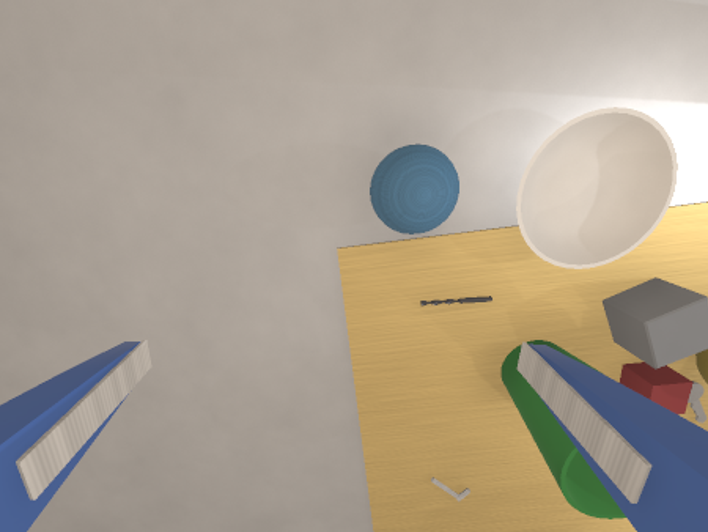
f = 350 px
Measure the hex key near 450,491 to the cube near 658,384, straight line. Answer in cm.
20.2 cm
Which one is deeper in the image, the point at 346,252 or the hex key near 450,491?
The hex key near 450,491
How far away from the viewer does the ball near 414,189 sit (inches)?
8.1 in
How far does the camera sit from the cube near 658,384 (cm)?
28.5 cm
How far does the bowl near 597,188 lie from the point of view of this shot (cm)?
26.2 cm
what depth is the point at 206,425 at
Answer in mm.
312 mm
